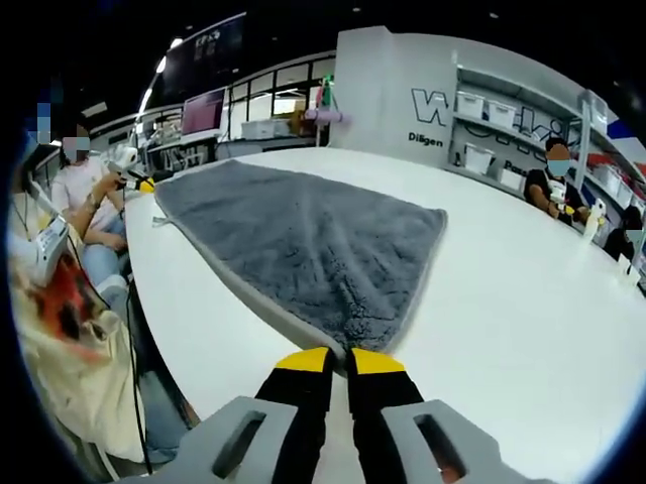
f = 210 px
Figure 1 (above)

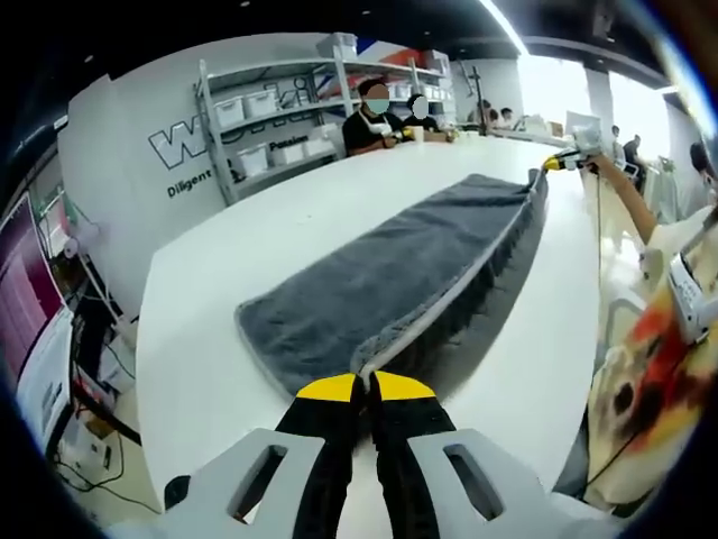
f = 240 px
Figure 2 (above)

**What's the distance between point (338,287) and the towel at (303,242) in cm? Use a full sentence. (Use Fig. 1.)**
The segment joining point (338,287) and the towel at (303,242) has a length of 7.6 centimeters.

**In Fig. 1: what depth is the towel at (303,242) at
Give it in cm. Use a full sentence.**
From the lens, the towel at (303,242) is about 22.4 centimeters away.

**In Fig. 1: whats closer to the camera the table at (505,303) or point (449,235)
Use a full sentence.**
The nearer to the camera, of the table at (505,303) and point (449,235), is the table at (505,303).

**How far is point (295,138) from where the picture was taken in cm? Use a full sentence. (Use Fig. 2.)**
The camera is separated from point (295,138) by 262.0 centimeters.

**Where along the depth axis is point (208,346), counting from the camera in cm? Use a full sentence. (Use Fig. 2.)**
Point (208,346) is at a depth of 25.8 centimeters.

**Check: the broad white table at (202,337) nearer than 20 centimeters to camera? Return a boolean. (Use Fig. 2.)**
False

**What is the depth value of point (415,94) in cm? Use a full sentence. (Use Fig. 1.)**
The image puts point (415,94) at a depth of 203.3 centimeters.

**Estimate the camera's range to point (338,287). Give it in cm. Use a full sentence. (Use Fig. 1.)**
By my estimate, point (338,287) is 16.9 centimeters from the camera.

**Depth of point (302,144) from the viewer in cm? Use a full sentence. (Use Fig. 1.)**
Point (302,144) is at a depth of 263.5 centimeters.

